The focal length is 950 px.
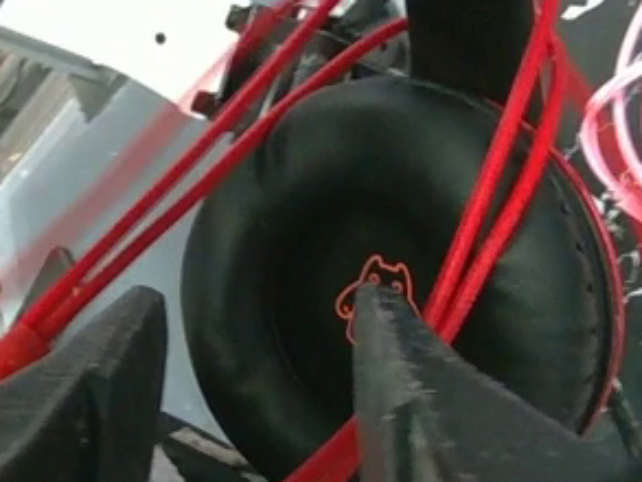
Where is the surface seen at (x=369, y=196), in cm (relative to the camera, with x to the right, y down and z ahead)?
(0.9, -0.9, 18.8)

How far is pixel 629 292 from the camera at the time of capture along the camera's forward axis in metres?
0.47

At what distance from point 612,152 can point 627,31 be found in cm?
9.0

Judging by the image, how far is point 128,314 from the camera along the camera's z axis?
0.431 feet

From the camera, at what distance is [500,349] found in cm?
17.6

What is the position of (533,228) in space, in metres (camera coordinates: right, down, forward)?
(0.039, -0.002, 0.174)

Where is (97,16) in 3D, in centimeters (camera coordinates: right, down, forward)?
(-11.2, -11.2, 46.8)

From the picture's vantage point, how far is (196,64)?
1.549ft

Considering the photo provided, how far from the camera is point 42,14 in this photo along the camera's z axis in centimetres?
46.7

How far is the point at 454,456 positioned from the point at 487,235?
9.6 centimetres

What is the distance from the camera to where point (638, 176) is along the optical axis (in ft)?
1.37

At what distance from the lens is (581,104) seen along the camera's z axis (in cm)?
50.1

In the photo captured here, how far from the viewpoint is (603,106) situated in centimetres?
44.0

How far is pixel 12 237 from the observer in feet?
3.13
